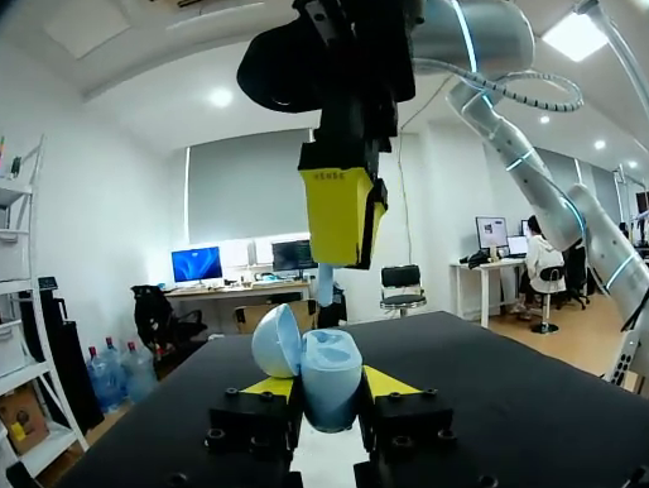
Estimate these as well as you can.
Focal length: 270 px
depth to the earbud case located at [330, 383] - 0.1 m
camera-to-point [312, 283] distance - 2.6 m
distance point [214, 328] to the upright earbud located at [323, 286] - 2.9 m
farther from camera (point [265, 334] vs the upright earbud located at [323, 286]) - the upright earbud located at [323, 286]
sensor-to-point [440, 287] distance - 2.7 m
